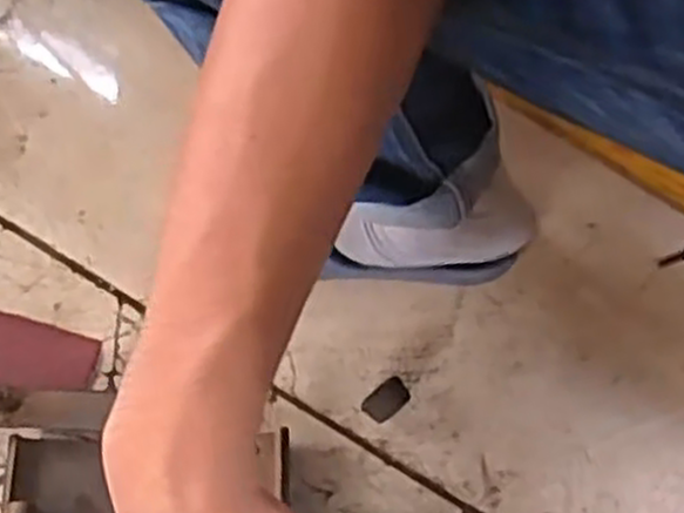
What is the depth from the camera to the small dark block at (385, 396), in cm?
68.5
